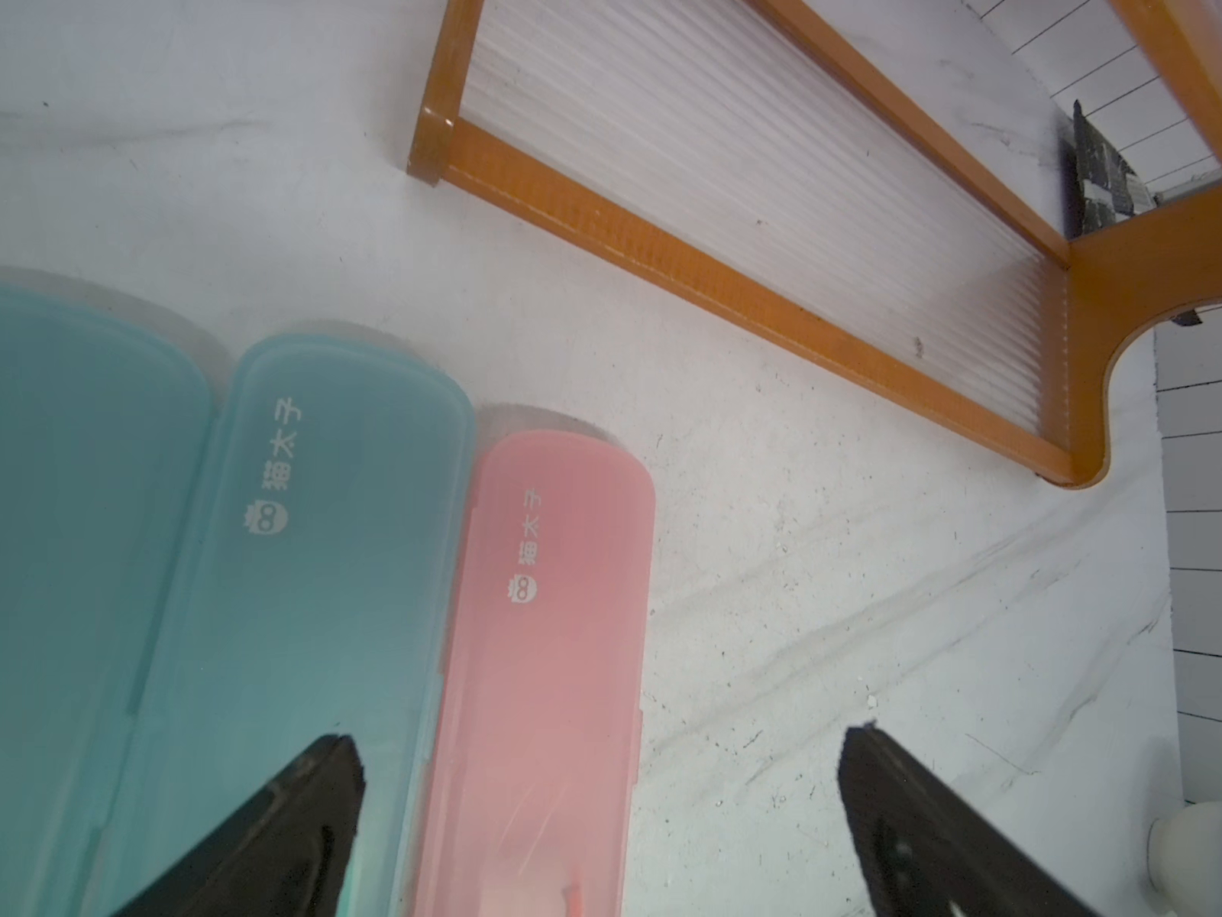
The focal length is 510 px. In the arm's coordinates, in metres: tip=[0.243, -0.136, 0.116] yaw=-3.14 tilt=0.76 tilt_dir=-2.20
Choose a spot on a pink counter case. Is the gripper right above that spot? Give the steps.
Pink counter case: at (557, 602)
Going straight down, the gripper lands at: (451, 652)
Gap right in the picture ≈ 0.037 m
Gap up in the picture ≈ 0.013 m
Picture right, in the arm's axes = (cos(yaw), sin(yaw)) = (cos(-3.14), sin(-3.14)) = (-1.000, -0.002)
Picture up, in the arm's axes = (-sin(yaw), cos(yaw)) = (0.002, -1.000)
Move = gap right · picture right + gap up · picture up = 0.037 · (-1.000, -0.002) + 0.013 · (0.002, -1.000) = (-0.037, -0.013) m
Target = tip + move = (0.243, -0.136) + (-0.037, -0.013) = (0.206, -0.149) m
Distance to move = √((-0.037)² + (-0.013)²) = 0.039 m
Lined up (within 0.02 m)? 0.039 ≥ 0.02, so no
